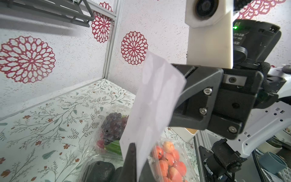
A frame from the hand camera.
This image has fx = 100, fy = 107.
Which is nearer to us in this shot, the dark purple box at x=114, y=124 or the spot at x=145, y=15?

The dark purple box at x=114, y=124 sits closer.

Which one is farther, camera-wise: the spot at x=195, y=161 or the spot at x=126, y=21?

Looks like the spot at x=126, y=21.

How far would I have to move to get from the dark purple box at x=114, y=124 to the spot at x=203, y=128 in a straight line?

Looks like 316 mm.

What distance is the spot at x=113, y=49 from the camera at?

The camera is 765 mm from the spot at x=113, y=49.

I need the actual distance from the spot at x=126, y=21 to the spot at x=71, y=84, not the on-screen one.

Roughly 512 mm.

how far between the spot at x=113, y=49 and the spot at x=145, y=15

Looks like 310 mm.

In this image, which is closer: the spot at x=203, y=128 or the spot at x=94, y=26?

The spot at x=203, y=128, I think.

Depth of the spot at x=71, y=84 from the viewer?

566 mm, roughly.

